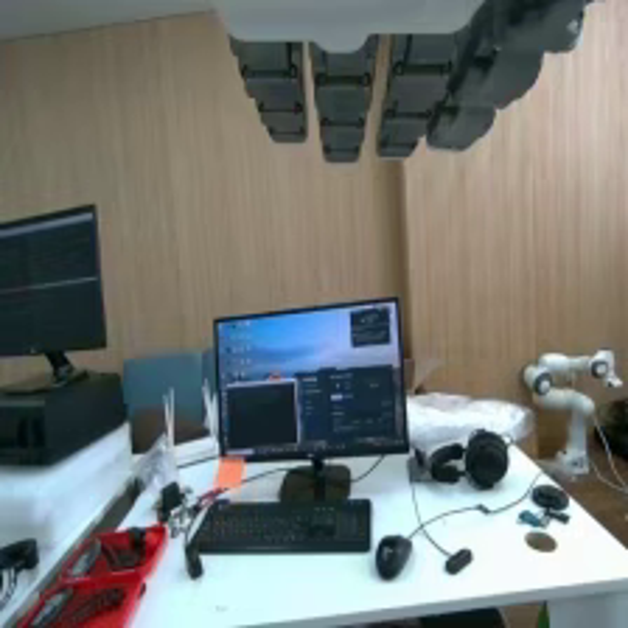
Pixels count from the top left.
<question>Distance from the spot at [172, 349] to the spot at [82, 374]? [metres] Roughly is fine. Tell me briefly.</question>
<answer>The straight-line distance between the spot at [82, 374] and the spot at [172, 349] is 1.5 m.</answer>
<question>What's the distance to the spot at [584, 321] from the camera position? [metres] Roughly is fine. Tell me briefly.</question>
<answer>Relative to the camera, the spot at [584, 321] sits at a depth of 2.6 m.</answer>
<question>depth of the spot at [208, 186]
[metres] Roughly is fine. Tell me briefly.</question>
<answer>The estimated depth of the spot at [208, 186] from the camera is 2.7 m.</answer>
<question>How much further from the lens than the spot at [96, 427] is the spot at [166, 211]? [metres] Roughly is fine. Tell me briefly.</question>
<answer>The front-to-back separation from the spot at [96, 427] back to the spot at [166, 211] is 1.5 m.</answer>
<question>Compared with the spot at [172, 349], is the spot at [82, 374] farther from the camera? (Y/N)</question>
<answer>N</answer>
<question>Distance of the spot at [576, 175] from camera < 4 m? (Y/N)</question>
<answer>Y</answer>
